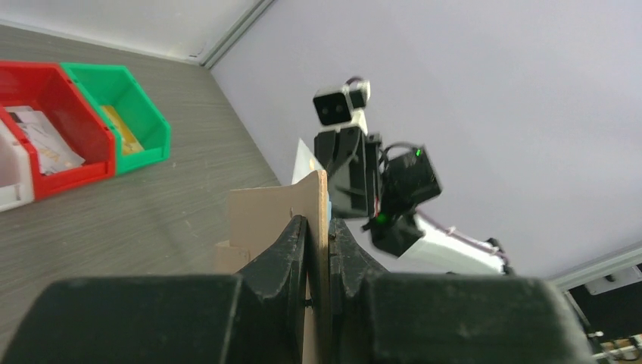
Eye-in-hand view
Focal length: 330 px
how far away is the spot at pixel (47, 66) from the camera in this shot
47.2 centimetres
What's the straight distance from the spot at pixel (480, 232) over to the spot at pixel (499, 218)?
5.6 centimetres
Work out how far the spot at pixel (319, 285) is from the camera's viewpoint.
11.7 centimetres
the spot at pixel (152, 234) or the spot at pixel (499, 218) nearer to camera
the spot at pixel (152, 234)
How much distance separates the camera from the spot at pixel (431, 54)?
78.5 centimetres
